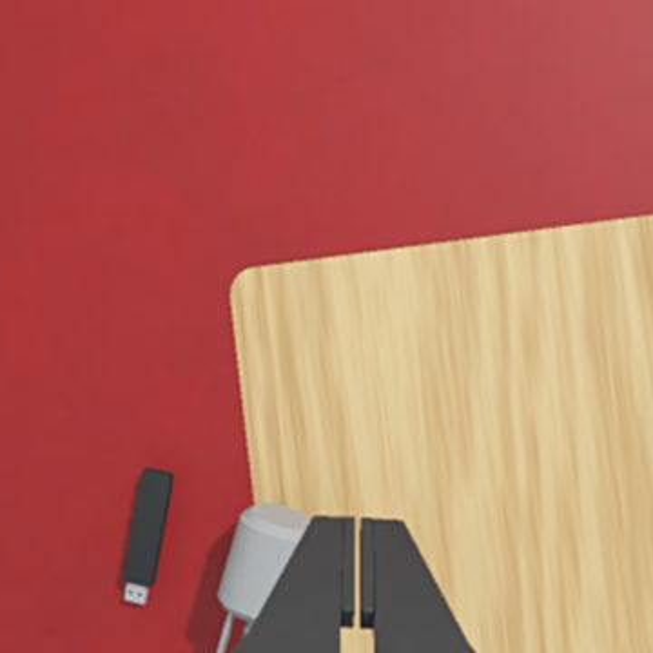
Q: Which way, and how far, should the hand shift sideways to be centered on the plug seen at column 258, row 561 (cm)?
A: Left: 3.1cm.
Q: I need to line up with the plug seen at column 147, row 532. How far sideways (cm)?
A: Left: 7.5cm.
Q: Along the gripper's pointing direction, how far is the fingertip plane from the plug seen at column 258, row 561 (cm)?
A: 6.9cm.
